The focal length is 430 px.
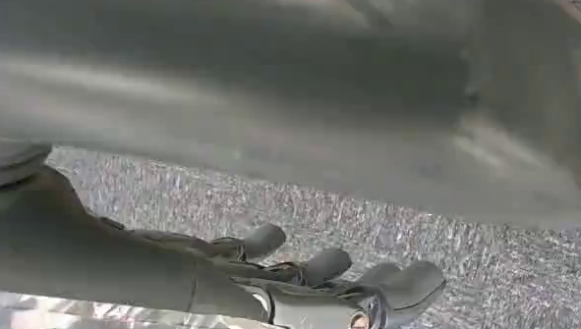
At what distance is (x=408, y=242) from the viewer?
0.668 metres

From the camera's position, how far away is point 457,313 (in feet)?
2.083

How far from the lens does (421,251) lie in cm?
65.8

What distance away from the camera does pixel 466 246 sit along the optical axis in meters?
0.619

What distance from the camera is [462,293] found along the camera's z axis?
0.628 m

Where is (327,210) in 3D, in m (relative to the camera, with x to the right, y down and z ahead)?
(0.067, 0.081, 0.743)

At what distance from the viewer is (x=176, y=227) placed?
0.943 metres

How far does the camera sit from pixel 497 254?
0.596 m

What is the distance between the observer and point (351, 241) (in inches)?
28.47

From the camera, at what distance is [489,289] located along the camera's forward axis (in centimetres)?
60.7
